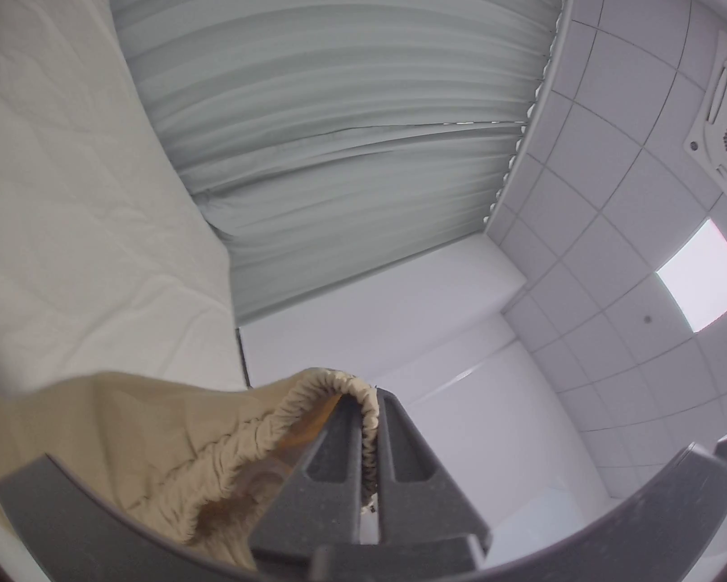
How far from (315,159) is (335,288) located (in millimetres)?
1214

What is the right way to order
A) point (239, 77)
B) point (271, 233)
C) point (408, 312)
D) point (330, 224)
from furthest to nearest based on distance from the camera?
point (408, 312), point (330, 224), point (271, 233), point (239, 77)

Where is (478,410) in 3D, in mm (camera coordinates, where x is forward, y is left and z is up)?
(2116, -1164, -1235)

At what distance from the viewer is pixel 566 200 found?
52.58 inches

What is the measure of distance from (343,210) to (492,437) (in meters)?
2.466

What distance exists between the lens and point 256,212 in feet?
4.041

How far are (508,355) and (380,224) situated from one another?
2057 mm

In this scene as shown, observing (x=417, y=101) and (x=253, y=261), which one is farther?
(x=253, y=261)

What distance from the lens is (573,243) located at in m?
1.411

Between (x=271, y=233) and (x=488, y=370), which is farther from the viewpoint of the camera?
(x=488, y=370)

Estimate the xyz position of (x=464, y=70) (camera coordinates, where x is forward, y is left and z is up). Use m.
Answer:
(0.925, -0.586, 1.253)

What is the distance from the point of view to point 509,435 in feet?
6.157

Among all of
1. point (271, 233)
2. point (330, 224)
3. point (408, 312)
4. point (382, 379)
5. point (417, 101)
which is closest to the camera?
point (417, 101)

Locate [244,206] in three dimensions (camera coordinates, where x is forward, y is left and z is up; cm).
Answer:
(116.8, 67.2, 46.7)

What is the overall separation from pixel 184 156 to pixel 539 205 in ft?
8.223

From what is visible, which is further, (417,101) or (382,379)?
(382,379)

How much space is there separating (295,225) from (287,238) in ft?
0.364

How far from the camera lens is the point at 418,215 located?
5.991 ft

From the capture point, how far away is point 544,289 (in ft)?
6.180

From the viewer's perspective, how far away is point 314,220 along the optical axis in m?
1.469

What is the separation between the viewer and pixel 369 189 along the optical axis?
1.433 m

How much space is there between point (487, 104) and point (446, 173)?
1.914 feet

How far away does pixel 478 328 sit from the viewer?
2.456m
